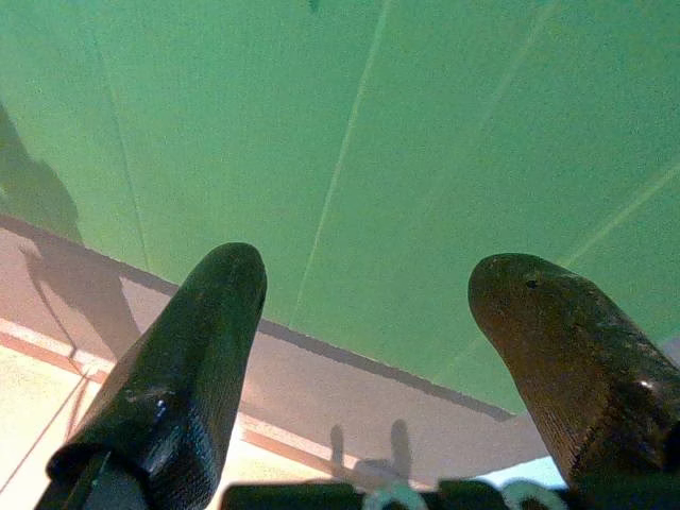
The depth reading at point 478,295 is 4 inches.
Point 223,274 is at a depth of 3 inches.
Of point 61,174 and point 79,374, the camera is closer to point 61,174.
